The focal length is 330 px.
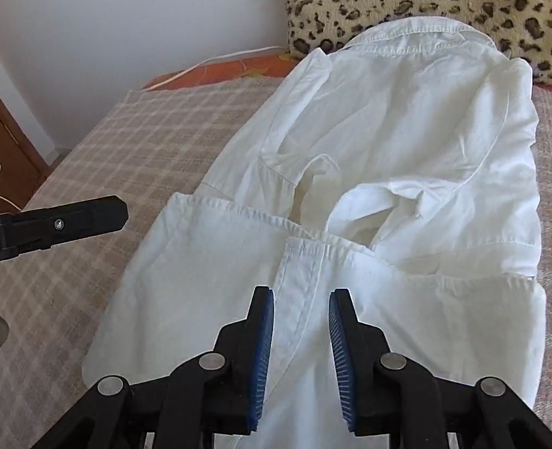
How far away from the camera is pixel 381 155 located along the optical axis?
250 mm

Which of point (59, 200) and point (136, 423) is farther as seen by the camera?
point (59, 200)

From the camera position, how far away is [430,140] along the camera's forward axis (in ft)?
0.785

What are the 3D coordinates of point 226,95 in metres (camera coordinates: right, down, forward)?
(-0.067, -0.168, 0.412)

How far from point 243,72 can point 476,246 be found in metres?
0.435

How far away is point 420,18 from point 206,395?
1.294 feet

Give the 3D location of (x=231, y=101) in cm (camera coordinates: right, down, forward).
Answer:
(-5.8, -15.4, 39.9)

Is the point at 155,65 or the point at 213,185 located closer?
the point at 213,185

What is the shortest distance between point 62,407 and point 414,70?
0.463m

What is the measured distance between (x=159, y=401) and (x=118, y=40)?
851 mm

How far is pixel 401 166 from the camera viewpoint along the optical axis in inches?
9.27

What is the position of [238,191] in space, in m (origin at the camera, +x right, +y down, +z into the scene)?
(-0.027, -0.023, 0.238)

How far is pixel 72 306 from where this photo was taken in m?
0.266

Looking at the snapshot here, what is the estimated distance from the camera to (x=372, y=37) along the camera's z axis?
0.332 metres

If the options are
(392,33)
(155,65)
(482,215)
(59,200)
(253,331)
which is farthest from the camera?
(155,65)

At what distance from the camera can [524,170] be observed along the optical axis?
18.6cm

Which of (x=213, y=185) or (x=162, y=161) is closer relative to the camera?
(x=213, y=185)

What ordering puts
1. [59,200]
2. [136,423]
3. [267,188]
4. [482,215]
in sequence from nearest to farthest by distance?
[136,423], [482,215], [267,188], [59,200]

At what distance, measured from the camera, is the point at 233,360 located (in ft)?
0.267

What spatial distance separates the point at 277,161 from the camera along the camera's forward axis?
0.817 ft

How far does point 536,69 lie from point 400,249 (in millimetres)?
290

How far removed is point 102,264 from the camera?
27.9cm

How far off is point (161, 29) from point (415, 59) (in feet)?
1.767
